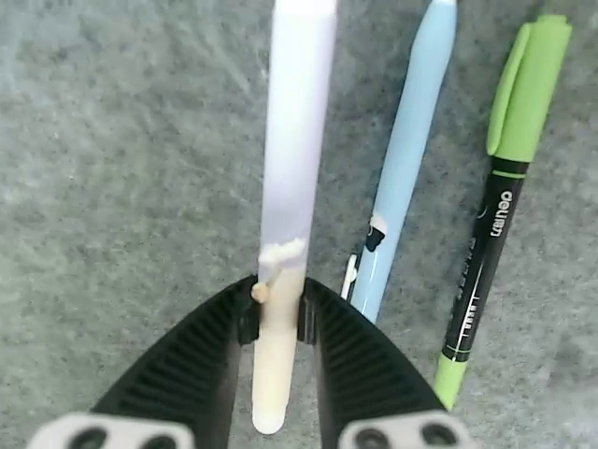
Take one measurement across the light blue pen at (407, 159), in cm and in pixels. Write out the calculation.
Actual size ≈ 1.2 cm
Endpoints: (386, 153), (421, 163)
Size in pixels = √((421 - 386)² + (163 - 153)²) = 36 px
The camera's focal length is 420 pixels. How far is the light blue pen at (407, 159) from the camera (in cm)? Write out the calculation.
Depth = focal length × actual size / size in pixels = 420 × 1.2 / 36 = 14.0 cm
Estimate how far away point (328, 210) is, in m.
0.149
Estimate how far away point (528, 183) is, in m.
0.148
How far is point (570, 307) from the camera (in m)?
0.167
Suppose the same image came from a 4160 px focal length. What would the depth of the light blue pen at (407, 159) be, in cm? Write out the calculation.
Depth = focal length × actual size / size in pixels = 4160 × 1.2 / 36 = 138.7 cm
